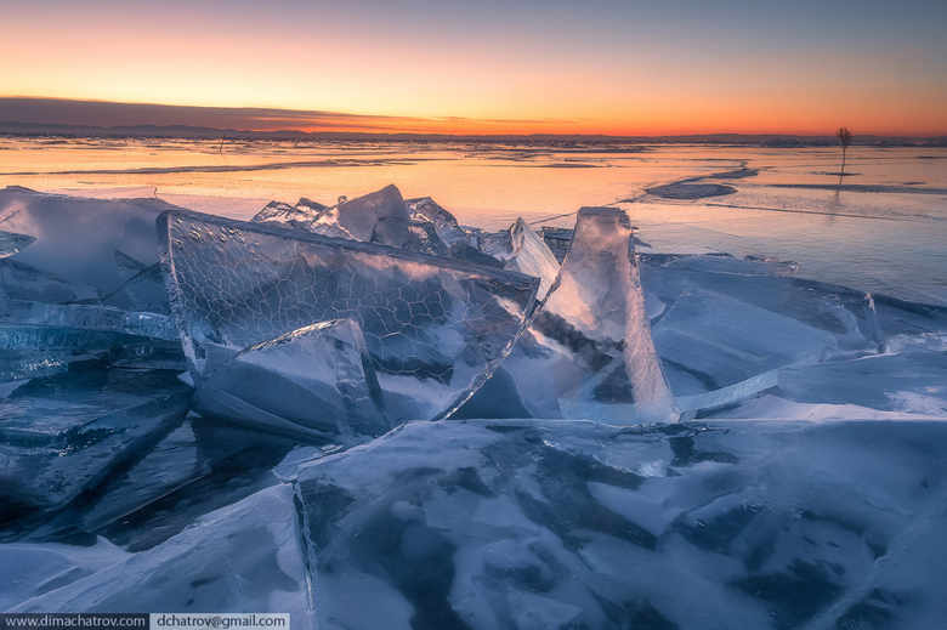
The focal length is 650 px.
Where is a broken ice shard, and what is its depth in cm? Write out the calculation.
Location: (344, 282)
Edges: (165, 267), (515, 340)
Apparent span = √((515 - 165)² + (340 - 267)²) = 358 px
True span ≈ 95.0 cm
Distance from the camera = focal length × true span / apparent span = 650 × 95.0 / 358 = 172.5 cm
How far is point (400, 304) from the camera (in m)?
1.69
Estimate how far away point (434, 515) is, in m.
1.06
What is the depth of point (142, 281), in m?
2.34
